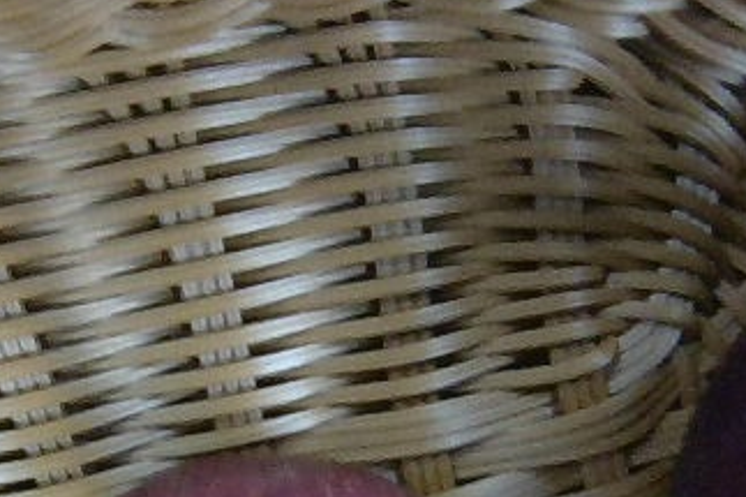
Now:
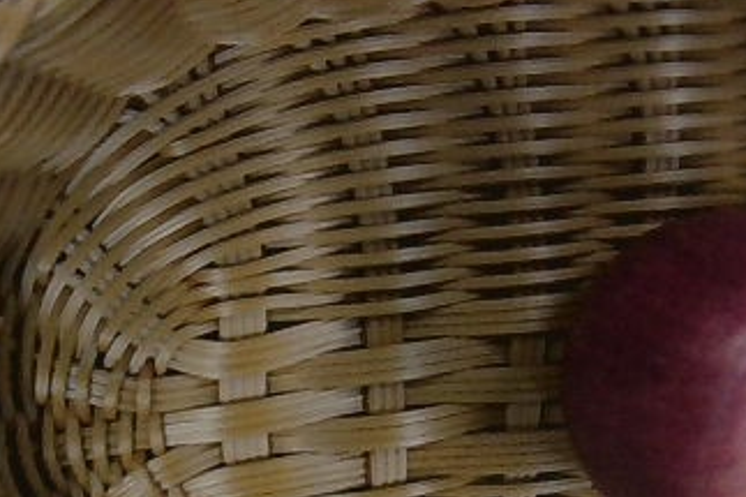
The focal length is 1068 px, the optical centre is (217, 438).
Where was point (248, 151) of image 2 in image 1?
out of view
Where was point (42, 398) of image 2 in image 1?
out of view
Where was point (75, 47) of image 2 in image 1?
out of view
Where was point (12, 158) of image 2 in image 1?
out of view
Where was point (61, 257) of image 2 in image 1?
out of view
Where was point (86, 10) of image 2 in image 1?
out of view
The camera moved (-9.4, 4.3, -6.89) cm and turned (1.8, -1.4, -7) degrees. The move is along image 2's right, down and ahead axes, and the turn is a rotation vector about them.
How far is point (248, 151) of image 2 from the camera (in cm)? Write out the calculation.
In image 1: out of view, so can't triangulate
Depth ≈ 23.1 cm
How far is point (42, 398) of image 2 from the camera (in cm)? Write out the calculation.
In image 1: out of view, so can't triangulate
Depth ≈ 24.3 cm
